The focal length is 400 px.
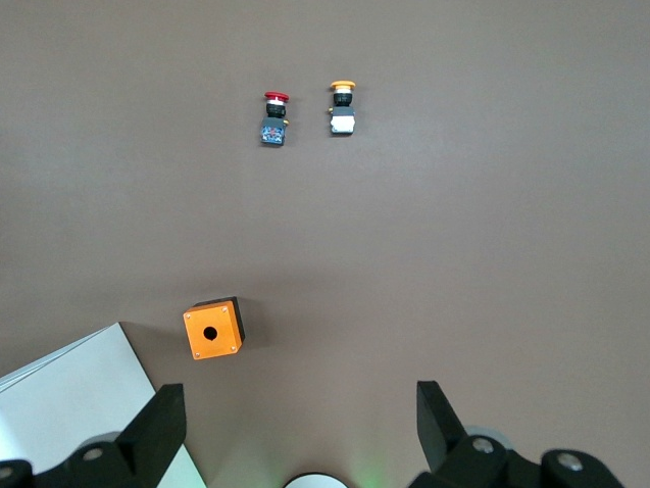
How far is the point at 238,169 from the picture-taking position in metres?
0.650

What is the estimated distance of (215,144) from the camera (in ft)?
2.117

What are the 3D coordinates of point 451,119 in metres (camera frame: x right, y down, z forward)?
(0.205, -0.201, 0.637)

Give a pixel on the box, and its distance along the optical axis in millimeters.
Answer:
(213, 328), 618 millimeters

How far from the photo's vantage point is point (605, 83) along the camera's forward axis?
628 millimetres

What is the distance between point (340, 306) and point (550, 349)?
377 mm

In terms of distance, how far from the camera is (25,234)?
66.5 cm

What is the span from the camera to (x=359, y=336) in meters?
0.685

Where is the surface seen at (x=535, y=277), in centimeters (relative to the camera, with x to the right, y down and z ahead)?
(35.9, 5.7, 66.8)

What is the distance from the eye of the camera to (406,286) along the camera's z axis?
67.3cm

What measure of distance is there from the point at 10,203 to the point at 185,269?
0.310 metres

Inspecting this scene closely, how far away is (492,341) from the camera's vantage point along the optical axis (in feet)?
2.243

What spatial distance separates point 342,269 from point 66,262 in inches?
18.53

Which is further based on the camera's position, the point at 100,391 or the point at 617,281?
the point at 617,281

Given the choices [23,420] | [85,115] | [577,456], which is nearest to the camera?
[577,456]

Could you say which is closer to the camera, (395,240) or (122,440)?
(122,440)

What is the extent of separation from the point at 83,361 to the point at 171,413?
0.519m

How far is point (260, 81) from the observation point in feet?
2.073
